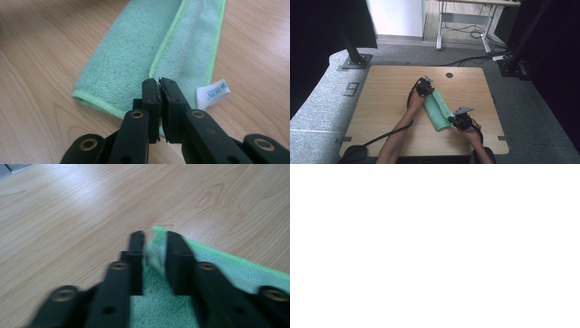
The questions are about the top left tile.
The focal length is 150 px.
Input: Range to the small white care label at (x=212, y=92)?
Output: Around 5.3 in.
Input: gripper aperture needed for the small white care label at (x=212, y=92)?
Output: Somewhere near 0.7 in.
